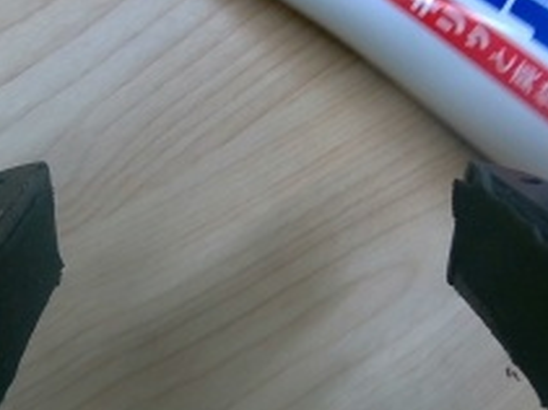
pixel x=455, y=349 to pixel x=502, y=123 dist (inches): 2.0
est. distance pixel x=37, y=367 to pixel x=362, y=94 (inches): 3.8
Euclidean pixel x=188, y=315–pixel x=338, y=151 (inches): 2.1
